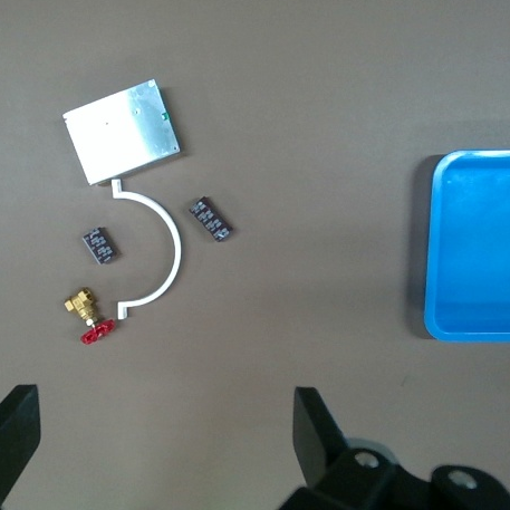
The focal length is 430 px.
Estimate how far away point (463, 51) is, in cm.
57.9
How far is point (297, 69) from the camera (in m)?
0.586
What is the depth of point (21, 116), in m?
0.603
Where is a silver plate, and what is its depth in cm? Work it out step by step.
Position in the image: (121, 133)
Opposite edges: (76, 151), (167, 115)
Size in pixels = sqrt((167 - 76)**2 + (151 - 115)**2) = 98 px
Real size ~ 13.0 cm
Distance from the camera = focal length * real size / size in pixels = 430 * 13.0 / 98 = 57.0 cm
